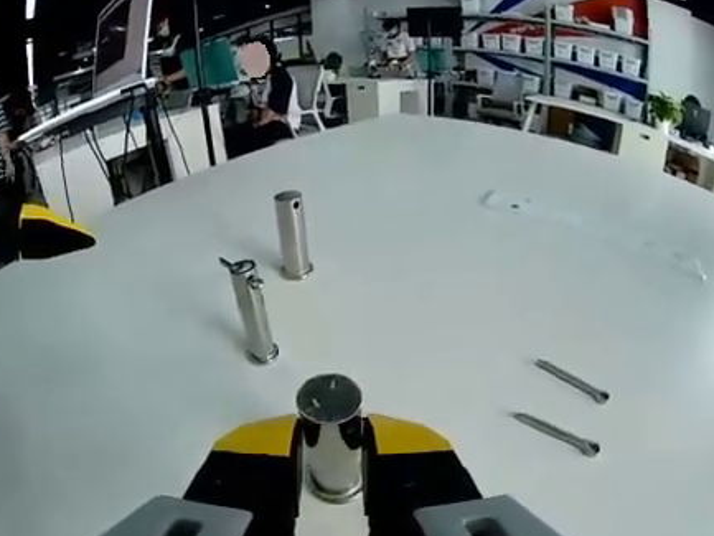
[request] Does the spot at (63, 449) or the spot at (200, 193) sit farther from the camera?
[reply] The spot at (200, 193)
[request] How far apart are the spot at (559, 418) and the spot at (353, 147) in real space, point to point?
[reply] 22.7 inches
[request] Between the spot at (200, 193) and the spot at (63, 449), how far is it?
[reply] 15.5 inches
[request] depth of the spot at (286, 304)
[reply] 9.5 inches
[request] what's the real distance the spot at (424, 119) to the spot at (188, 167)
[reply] 60.3 inches
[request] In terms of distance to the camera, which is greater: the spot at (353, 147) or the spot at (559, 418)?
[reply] The spot at (353, 147)
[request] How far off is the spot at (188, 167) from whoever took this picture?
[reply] 73.3 inches
